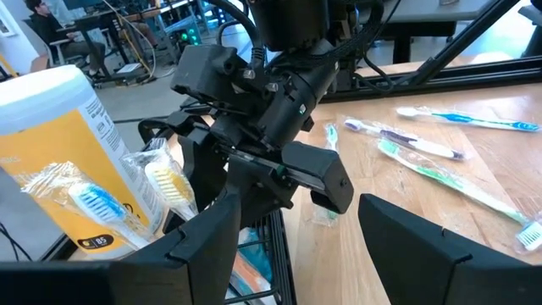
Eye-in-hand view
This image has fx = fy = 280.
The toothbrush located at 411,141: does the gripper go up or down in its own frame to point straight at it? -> down
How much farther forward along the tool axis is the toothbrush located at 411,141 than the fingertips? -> approximately 11.6 in
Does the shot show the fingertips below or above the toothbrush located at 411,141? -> below
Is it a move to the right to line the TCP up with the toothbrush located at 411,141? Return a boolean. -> true
